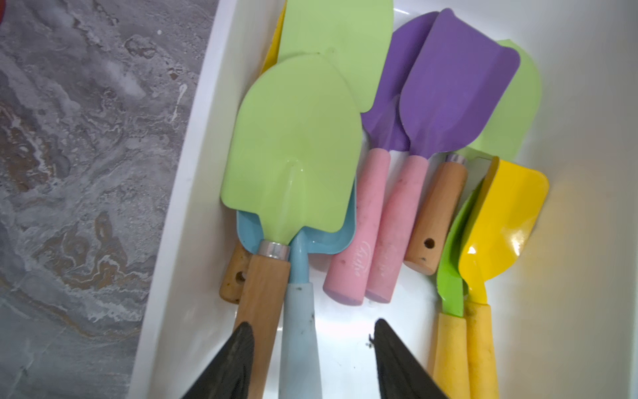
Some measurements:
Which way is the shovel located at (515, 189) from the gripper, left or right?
right
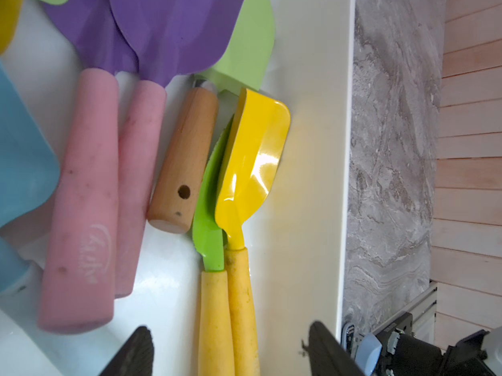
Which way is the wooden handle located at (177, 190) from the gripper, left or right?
left
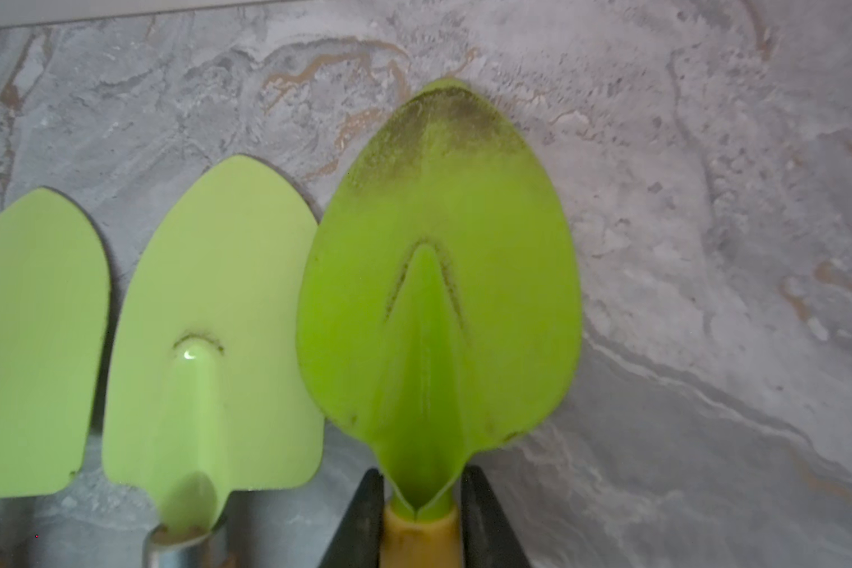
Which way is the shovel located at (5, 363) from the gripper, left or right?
left
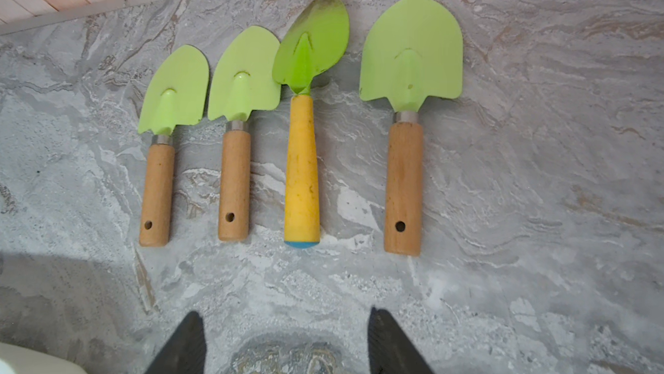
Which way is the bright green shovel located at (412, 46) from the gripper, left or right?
right
